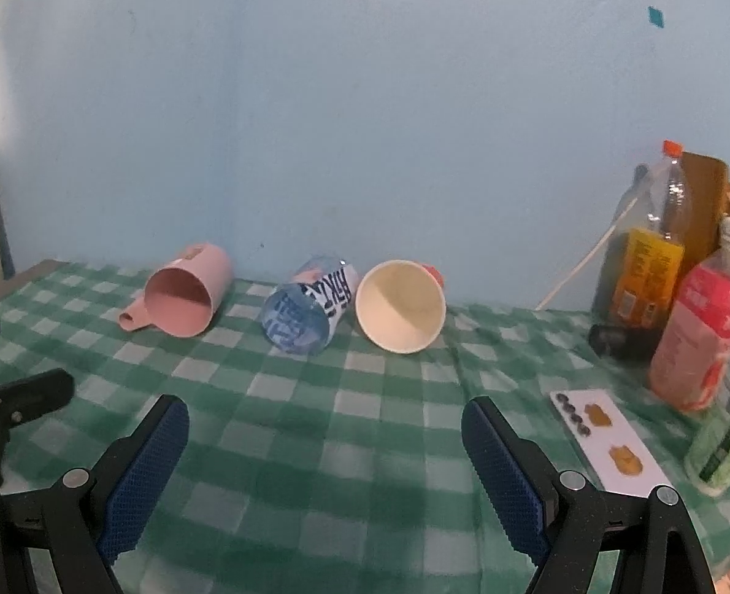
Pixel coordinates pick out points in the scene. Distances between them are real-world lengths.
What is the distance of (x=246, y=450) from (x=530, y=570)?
0.629ft

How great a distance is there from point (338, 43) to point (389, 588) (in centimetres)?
49.2

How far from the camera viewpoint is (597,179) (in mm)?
414

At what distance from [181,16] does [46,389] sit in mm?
476

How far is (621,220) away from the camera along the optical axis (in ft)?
1.41

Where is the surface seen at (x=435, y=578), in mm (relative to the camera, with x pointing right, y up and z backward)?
(41, -144, -154)

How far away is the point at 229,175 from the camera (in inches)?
17.09

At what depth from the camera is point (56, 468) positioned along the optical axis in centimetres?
16.6

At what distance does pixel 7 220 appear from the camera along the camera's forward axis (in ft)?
1.50

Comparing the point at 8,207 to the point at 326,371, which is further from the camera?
the point at 8,207

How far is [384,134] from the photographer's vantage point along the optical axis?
1.350 feet

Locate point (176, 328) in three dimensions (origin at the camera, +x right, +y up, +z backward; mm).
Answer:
(-187, -32, -343)

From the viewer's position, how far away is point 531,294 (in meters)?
0.48

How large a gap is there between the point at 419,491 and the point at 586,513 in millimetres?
168

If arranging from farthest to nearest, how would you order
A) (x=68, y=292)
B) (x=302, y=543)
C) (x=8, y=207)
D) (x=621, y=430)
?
(x=8, y=207) → (x=68, y=292) → (x=621, y=430) → (x=302, y=543)

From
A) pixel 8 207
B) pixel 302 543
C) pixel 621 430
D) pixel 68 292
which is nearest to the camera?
pixel 302 543

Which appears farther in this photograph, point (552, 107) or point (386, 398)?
point (552, 107)

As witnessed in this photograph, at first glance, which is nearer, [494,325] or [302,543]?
[302,543]

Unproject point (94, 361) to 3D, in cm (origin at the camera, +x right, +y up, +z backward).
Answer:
(-24.3, -5.9, -27.5)

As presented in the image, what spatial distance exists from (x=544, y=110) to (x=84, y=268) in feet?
2.22

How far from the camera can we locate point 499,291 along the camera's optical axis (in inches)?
18.91

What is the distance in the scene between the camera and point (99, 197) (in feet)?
1.46
